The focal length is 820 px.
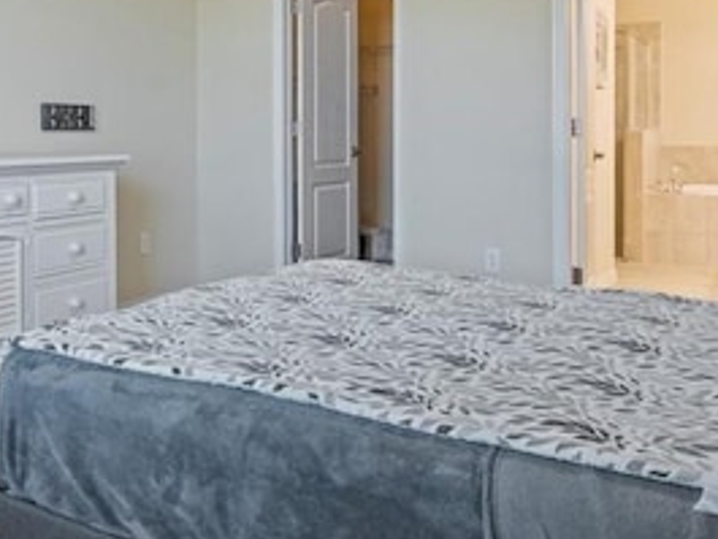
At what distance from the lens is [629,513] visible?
48.7 inches

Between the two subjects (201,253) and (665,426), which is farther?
(201,253)

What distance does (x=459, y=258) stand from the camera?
4.36m

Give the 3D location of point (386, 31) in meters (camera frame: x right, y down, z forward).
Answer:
(0.21, -1.96, 6.58)

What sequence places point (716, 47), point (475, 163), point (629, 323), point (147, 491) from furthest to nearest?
1. point (716, 47)
2. point (475, 163)
3. point (629, 323)
4. point (147, 491)

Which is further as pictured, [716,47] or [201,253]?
[716,47]

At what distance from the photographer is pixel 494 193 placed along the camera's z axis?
4238mm

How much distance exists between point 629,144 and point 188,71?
400 cm

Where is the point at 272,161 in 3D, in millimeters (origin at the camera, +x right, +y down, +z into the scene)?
(-528, -657, 4862)

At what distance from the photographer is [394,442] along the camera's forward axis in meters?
1.40

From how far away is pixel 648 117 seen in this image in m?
7.27

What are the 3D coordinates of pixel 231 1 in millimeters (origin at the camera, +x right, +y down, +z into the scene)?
(-784, -1648, 4830)

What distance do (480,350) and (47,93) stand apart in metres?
2.97

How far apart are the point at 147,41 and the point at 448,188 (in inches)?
75.6

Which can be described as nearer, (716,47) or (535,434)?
(535,434)

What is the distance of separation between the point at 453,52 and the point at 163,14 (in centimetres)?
176

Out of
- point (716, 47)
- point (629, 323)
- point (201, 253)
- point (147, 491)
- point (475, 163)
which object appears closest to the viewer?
point (147, 491)

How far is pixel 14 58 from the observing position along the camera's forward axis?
3746mm

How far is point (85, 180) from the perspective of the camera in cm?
356

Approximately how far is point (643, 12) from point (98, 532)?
22.2 ft

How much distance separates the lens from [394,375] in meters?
1.65

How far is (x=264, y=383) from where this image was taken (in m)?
1.56

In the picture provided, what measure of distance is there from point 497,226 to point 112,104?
7.09ft
